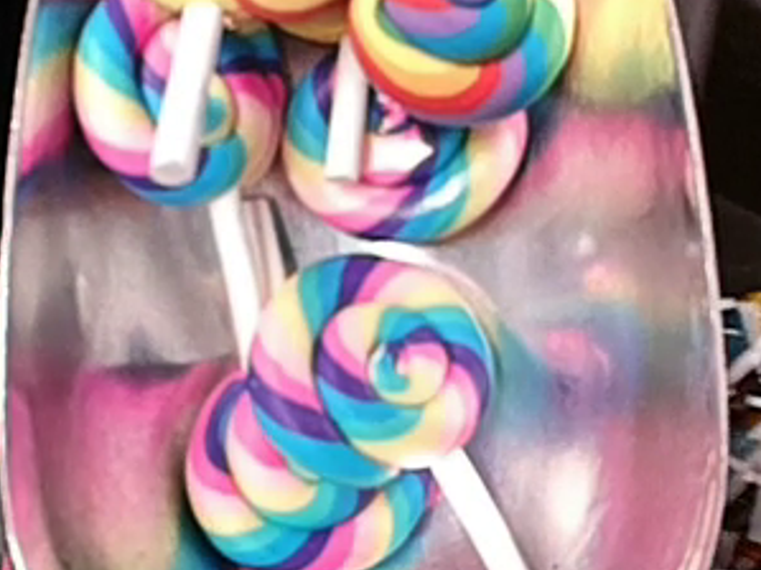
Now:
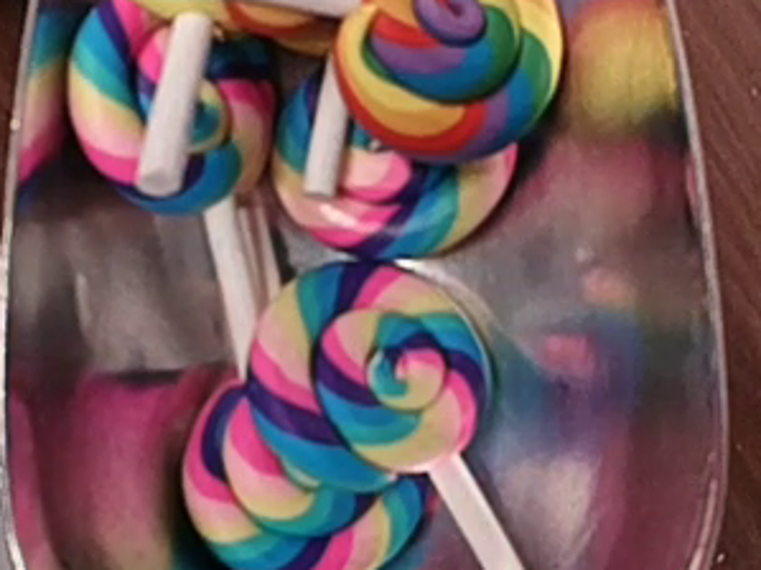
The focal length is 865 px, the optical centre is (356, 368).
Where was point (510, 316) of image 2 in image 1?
moved
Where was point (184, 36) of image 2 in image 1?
moved
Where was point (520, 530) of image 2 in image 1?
moved
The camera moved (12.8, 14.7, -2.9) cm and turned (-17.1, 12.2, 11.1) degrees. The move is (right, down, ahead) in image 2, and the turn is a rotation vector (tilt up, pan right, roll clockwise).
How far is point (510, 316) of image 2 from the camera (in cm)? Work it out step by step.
Same point in image 1: it moved, so can't triangulate
Depth ~ 13.6 cm
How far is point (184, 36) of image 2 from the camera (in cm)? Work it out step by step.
Same point in image 1: it moved, so can't triangulate
Depth ~ 11.1 cm
